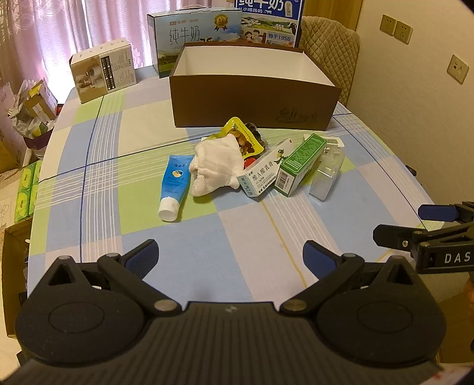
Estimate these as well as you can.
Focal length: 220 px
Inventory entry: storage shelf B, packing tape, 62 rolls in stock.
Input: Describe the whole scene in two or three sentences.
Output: A pale table holds a group of small, mixed items in front of a large open box. Black gripper parts reach in along the bottom and right edges. Around the table there are more boxes, a yellowish chair, a patterned curtain and a wall with switches.
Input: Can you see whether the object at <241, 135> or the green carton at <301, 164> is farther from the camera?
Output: The object at <241, 135>.
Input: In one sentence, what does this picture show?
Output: It shows several household items and packages on a light table, with black gripper parts in the foreground.
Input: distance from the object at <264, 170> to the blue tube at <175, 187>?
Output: 13.5cm.
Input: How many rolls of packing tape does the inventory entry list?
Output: The entry lists 62 rolls of packing tape.
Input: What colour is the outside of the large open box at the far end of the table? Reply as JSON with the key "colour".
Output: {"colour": "brown"}
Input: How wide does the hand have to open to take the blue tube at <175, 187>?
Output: 4.0cm.
